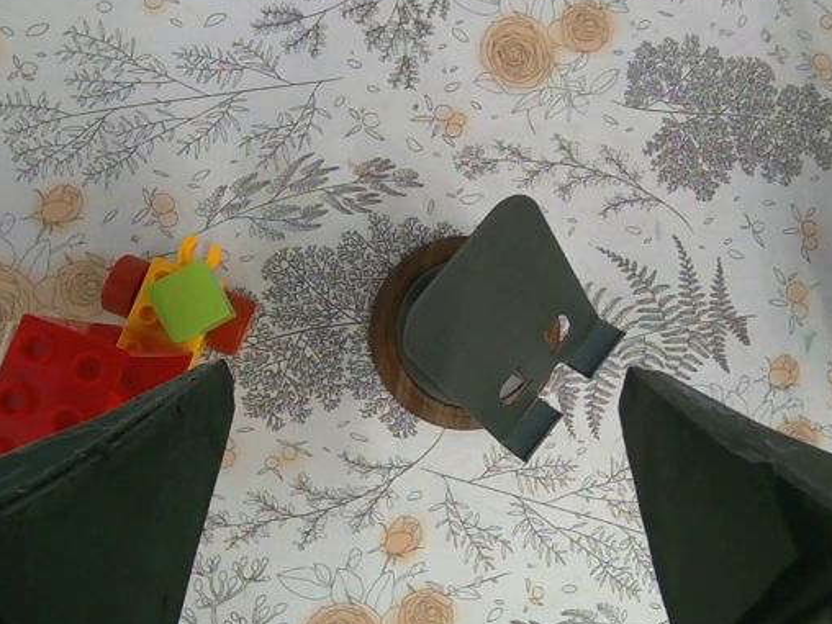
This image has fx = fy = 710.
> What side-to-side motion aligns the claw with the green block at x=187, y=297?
Left by 0.093 m
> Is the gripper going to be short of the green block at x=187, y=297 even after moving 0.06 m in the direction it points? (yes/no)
Yes
